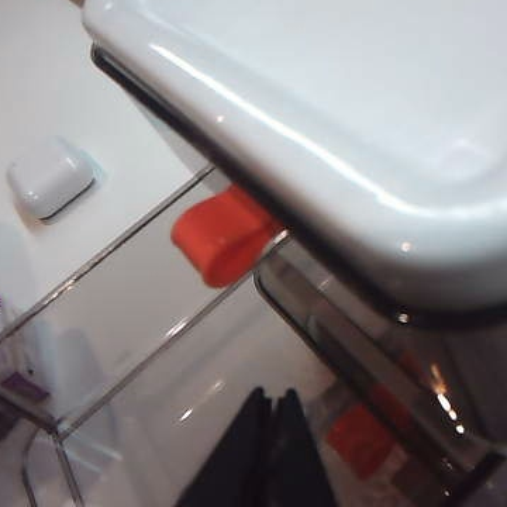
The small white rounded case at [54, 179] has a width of 47 mm.
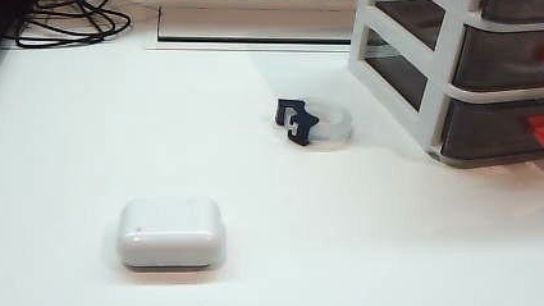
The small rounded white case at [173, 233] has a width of 39 mm.
